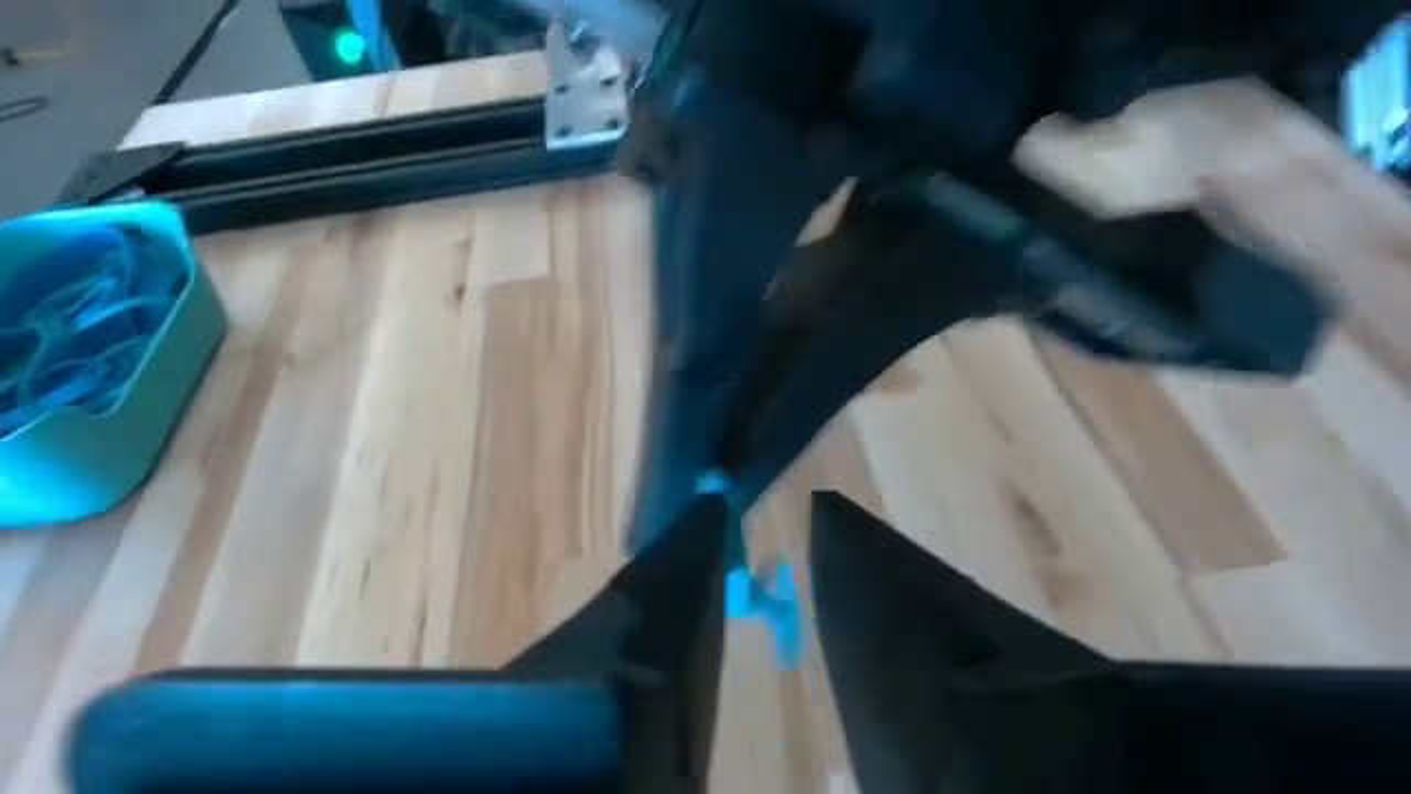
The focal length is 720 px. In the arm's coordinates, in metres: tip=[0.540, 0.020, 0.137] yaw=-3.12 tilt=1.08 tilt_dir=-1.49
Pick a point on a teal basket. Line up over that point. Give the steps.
Teal basket: pixel (80, 453)
Spot straight below the gripper: (803, 780)
Gap right in the image: about -0.271 m
Gap up in the image: about 0.111 m
Image right, in the arm's axes = (cos(yaw), sin(yaw)) = (cos(-3.12), sin(-3.12)) = (-1.000, -0.022)
Image up, in the arm's axes = (-sin(yaw), cos(yaw)) = (0.022, -1.000)
Move = gap right * image right + gap up * image up = -0.271 * (-1.000, -0.022) + 0.111 * (0.022, -1.000) = (0.273, -0.105) m
Target = tip + move = (0.540, 0.020) + (0.273, -0.105) = (0.813, -0.085) m
Distance to move = sqrt(0.273^2 + (-0.105)^2) = 0.292 m
Lined up already (within 0.02 m)? 0.292 >= 0.02, so no
